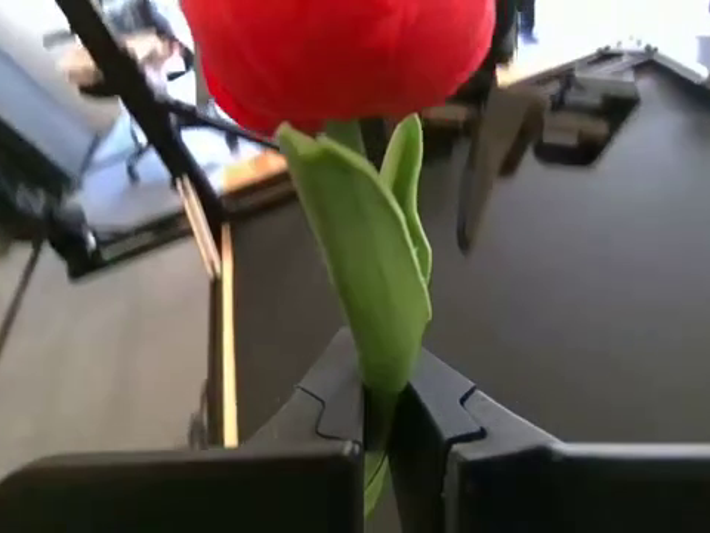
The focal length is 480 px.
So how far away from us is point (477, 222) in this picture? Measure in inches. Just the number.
9
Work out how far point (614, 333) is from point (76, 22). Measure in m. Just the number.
0.71
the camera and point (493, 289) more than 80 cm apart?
no
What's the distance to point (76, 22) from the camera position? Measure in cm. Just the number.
57
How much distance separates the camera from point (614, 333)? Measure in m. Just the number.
0.49
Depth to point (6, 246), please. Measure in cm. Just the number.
295
